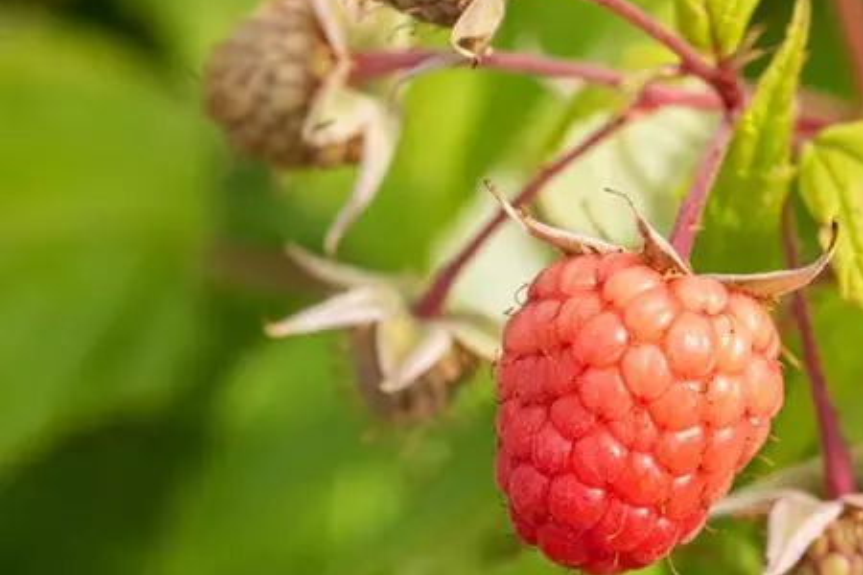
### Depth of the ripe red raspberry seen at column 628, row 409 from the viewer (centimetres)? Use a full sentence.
The range from the camera to the ripe red raspberry seen at column 628, row 409 is 16.8 centimetres.

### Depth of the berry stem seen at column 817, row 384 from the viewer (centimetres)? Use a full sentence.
The range from the camera to the berry stem seen at column 817, row 384 is 18.7 centimetres.

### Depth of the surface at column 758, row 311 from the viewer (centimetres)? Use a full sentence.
The range from the camera to the surface at column 758, row 311 is 17.3 centimetres.

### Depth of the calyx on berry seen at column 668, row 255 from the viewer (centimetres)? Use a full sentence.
The range from the camera to the calyx on berry seen at column 668, row 255 is 17.2 centimetres.

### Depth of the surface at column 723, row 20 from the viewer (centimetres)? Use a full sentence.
The range from the camera to the surface at column 723, row 20 is 19.0 centimetres.

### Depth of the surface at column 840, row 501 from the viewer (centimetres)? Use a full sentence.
The range from the camera to the surface at column 840, row 501 is 18.4 centimetres.

